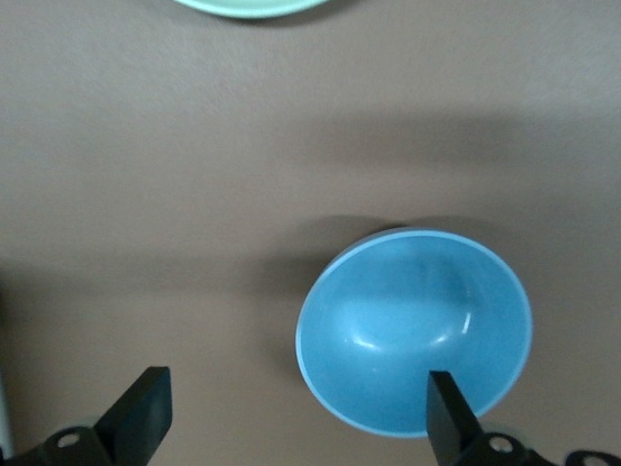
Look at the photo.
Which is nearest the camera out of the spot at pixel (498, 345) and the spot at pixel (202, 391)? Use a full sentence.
Of the spot at pixel (498, 345) and the spot at pixel (202, 391), the lower depth value goes to the spot at pixel (498, 345).
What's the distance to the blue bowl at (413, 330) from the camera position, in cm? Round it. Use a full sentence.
In this image, the depth of the blue bowl at (413, 330) is roughly 30 centimeters.
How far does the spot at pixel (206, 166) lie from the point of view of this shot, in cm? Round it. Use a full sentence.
The spot at pixel (206, 166) has a depth from the camera of 28 centimeters.
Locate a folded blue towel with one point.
I can't spot any folded blue towel.
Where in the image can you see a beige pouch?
I can't spot any beige pouch.
